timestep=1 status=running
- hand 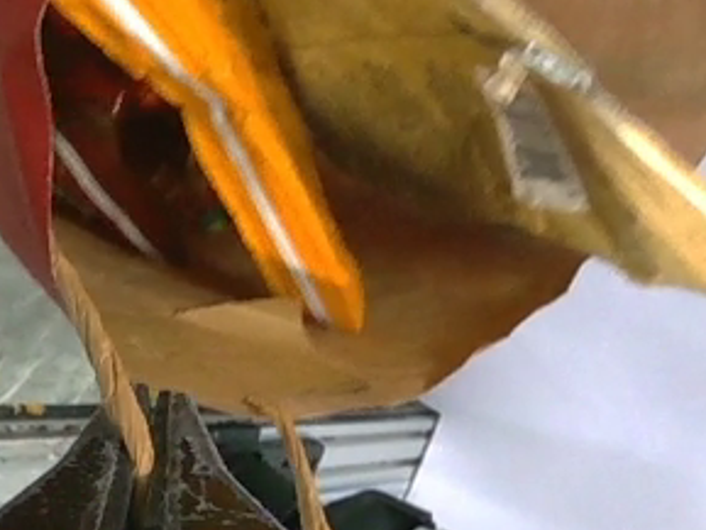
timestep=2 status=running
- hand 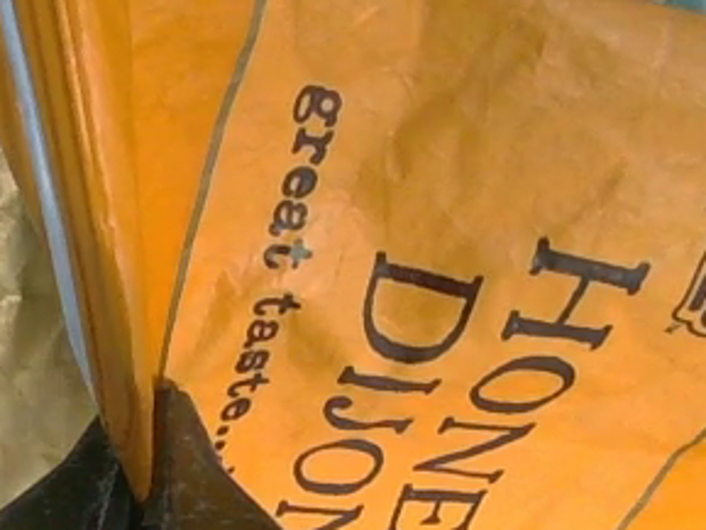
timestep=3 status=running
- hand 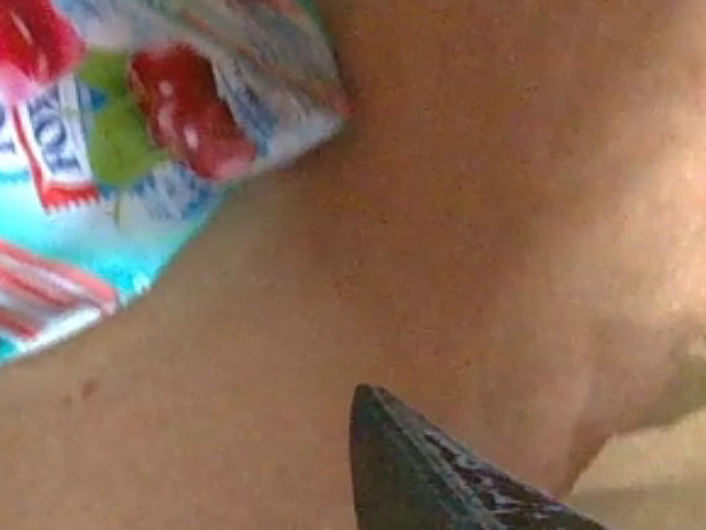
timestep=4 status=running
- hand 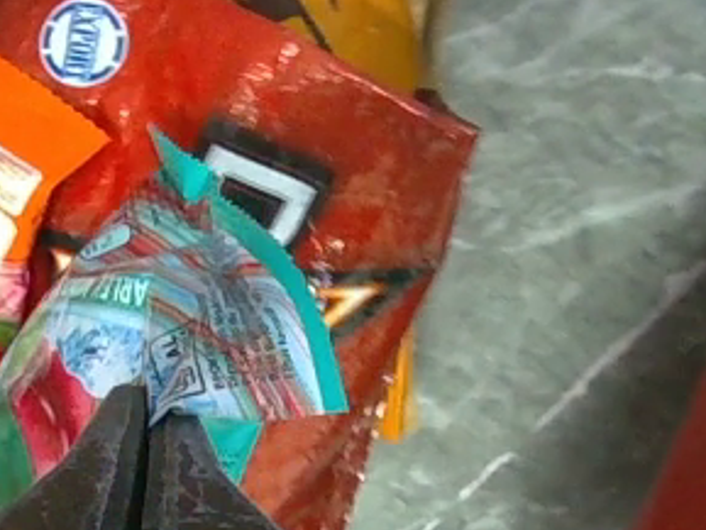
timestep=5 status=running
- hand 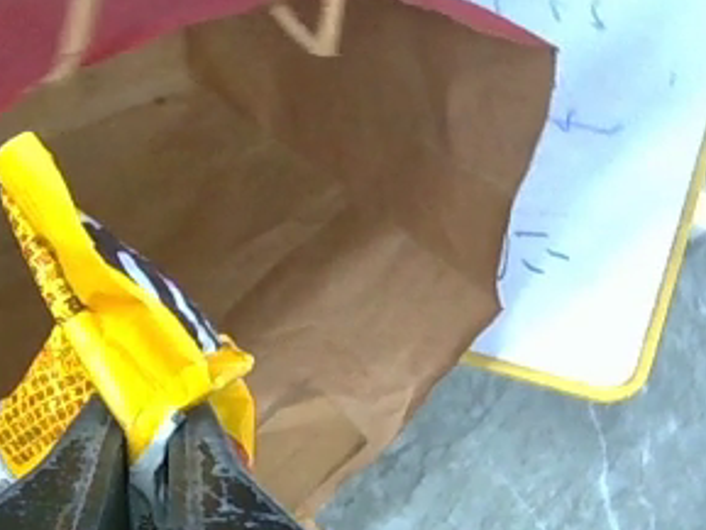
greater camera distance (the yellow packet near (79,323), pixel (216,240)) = pixel (216,240)
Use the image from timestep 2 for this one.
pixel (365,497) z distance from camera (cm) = 16.8
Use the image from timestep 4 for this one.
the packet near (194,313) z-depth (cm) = 15.0
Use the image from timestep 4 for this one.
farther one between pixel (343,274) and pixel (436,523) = pixel (436,523)
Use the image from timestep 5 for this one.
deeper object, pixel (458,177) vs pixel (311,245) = pixel (311,245)
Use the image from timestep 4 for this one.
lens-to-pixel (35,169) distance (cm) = 23.7
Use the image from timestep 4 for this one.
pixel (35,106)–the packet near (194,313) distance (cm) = 12.2
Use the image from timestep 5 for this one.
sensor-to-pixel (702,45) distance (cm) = 57.3
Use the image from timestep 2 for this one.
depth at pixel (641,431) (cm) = 17.3
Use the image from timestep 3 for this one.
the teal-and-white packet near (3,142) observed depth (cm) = 19.6
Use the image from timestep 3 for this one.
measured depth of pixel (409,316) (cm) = 18.1
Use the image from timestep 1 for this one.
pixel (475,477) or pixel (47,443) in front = pixel (47,443)
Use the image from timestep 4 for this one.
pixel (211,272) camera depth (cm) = 16.1
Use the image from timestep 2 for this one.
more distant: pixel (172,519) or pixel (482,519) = pixel (482,519)
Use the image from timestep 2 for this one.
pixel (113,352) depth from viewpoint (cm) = 11.4
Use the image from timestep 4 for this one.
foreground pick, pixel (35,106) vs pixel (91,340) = pixel (91,340)
